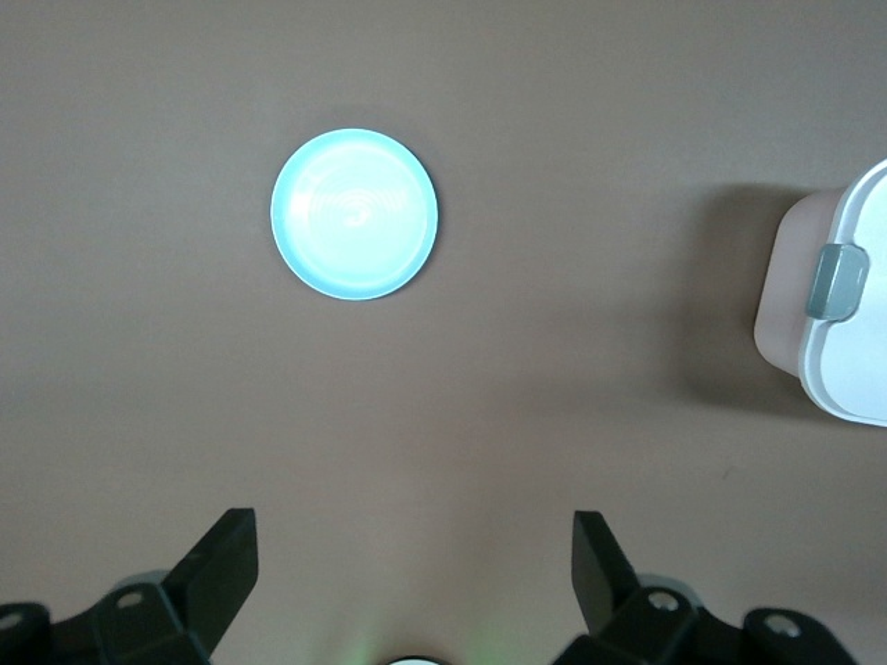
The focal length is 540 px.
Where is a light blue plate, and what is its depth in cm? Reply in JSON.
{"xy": [352, 200], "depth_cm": 59.8}
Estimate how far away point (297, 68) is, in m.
0.581
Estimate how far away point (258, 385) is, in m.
0.644
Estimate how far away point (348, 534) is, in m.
0.675
